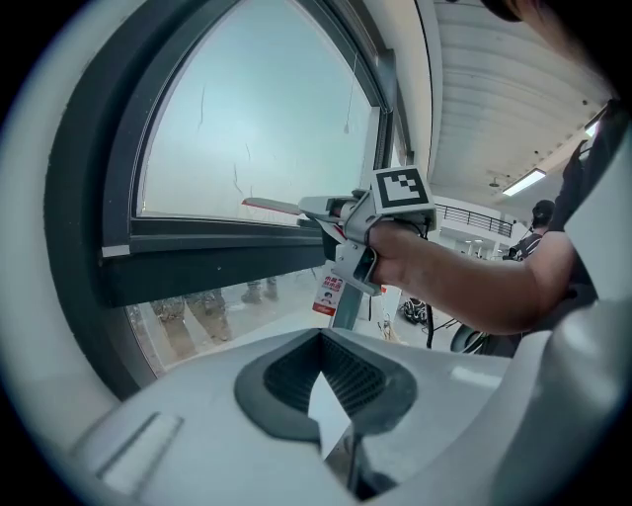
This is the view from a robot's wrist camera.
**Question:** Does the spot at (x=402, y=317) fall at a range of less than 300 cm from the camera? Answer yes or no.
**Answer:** yes

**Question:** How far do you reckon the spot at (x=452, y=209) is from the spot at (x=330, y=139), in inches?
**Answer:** 190.6 in

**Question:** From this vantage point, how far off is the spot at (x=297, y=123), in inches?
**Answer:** 12.2 in

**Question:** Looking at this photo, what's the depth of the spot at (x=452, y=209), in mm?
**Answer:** 3304 mm

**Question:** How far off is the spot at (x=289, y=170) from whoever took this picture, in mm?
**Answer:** 340 mm

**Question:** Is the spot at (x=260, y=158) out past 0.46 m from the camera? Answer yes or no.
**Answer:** no

